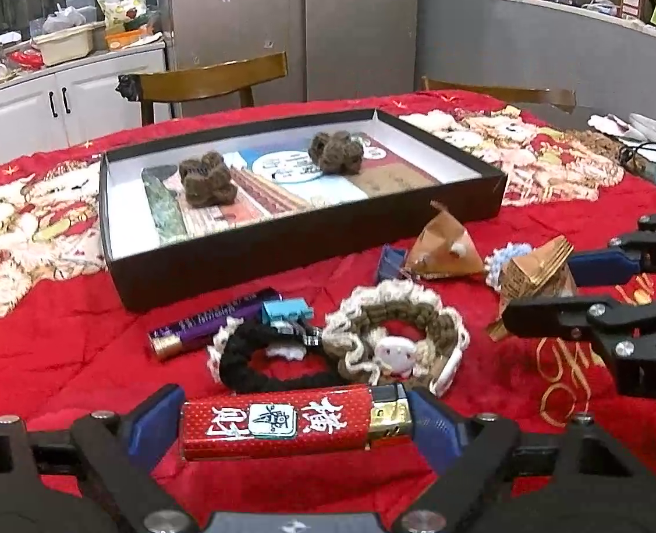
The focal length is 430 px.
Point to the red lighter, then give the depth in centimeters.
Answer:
(277,429), 13.5 centimeters

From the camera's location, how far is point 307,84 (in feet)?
4.905

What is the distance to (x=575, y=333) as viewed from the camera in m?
0.159

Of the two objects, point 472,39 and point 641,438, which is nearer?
point 641,438

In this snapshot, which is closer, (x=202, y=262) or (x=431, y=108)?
(x=202, y=262)

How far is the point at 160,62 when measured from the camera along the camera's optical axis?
1.530 meters

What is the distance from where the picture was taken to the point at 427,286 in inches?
11.30

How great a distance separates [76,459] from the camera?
0.267 feet

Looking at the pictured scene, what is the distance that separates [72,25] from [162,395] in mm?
1886

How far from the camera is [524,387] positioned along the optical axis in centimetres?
21.6

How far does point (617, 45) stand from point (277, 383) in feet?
4.040

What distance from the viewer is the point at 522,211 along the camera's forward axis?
38.8 centimetres

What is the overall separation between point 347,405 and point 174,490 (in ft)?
0.300

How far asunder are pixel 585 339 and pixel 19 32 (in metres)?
2.372

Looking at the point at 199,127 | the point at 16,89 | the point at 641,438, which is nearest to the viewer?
the point at 641,438

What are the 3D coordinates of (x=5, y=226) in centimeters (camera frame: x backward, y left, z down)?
(-35.4, 32.6, -4.7)

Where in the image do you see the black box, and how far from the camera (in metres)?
[239, 258], 0.273 metres

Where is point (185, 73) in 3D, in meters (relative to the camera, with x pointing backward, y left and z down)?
(-1.065, 0.380, -0.536)

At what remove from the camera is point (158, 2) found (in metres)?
1.475
